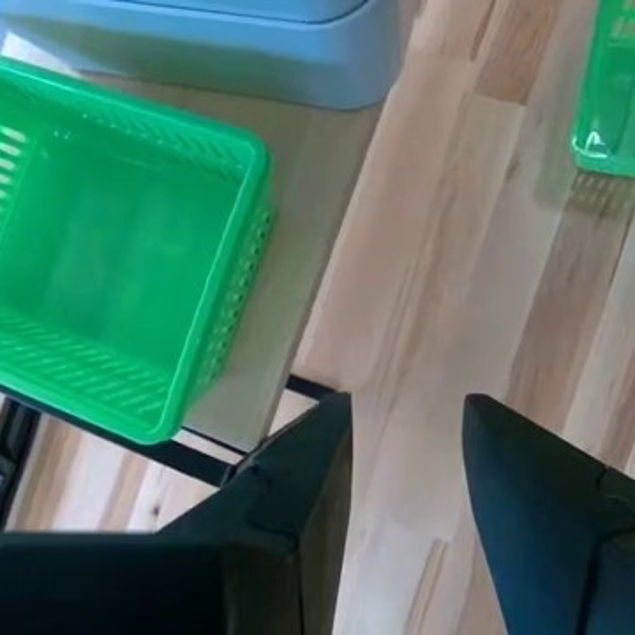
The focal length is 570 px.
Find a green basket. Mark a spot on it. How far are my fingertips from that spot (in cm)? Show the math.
Where the fingertips would meet: pixel (418, 422), depth ≈ 11.0 cm
Green basket: pixel (50, 256), depth ≈ 27.1 cm
Ahead = object depth − fingertip depth = 27.1 − 11.0 = 16.1 cm
Right of the fingertips ≈ -16.1 cm
Down from the fingertips ≈ -5.1 cm
Total distance = √(ahead² + right² + down²) = √(16.1² + (-16.1)² + (-5.1)²) = 23.3 cm
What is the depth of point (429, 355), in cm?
39.3
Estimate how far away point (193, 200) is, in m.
0.260
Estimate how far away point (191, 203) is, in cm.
26.0
